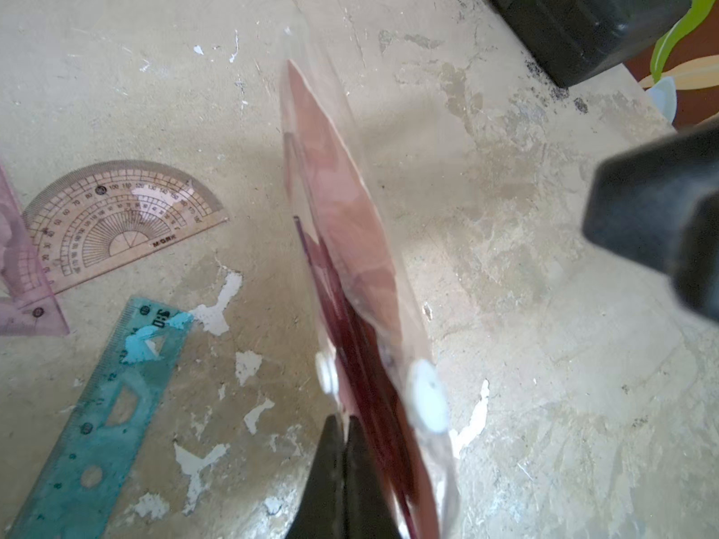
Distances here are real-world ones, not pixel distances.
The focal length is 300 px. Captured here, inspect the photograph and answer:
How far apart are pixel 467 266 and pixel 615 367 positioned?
0.134 metres

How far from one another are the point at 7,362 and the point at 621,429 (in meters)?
0.350

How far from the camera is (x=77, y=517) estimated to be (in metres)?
0.115

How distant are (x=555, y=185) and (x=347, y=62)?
20.6 cm

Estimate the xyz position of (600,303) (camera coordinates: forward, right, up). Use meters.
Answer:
(0.249, 0.190, -0.025)

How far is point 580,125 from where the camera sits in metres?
0.320

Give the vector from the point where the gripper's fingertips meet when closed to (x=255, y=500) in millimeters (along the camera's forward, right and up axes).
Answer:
(41, -43, -50)

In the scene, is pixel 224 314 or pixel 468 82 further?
pixel 468 82

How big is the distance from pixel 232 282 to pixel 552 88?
367mm

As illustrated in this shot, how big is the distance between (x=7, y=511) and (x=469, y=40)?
1.424 ft

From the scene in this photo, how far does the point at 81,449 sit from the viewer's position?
12.1cm

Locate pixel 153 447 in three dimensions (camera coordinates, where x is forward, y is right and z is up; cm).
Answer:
(13.0, -9.2, -7.4)

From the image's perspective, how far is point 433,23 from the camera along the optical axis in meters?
0.294

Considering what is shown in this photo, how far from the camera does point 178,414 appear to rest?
0.448ft

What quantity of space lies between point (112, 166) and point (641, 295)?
15.54 inches

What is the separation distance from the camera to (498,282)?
222 millimetres

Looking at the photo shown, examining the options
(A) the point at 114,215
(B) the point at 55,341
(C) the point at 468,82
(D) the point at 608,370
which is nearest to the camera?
(B) the point at 55,341

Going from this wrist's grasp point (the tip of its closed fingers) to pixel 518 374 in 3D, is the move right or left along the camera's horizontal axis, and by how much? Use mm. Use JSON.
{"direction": "right", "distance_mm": 108}

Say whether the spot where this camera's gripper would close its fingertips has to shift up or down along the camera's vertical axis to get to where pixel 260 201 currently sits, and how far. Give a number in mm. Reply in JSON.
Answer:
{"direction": "up", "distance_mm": 88}

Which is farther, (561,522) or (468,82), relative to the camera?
(468,82)

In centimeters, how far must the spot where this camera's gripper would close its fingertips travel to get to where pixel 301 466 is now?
7.0

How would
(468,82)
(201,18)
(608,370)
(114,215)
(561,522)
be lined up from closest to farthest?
(114,215) → (561,522) → (201,18) → (608,370) → (468,82)

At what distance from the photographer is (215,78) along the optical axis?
0.644 feet

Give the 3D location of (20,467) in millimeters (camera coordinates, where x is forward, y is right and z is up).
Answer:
(114, -135, -74)

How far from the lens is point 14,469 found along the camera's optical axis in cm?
11.3

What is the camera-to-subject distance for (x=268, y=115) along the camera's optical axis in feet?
0.659

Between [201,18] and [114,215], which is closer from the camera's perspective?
[114,215]
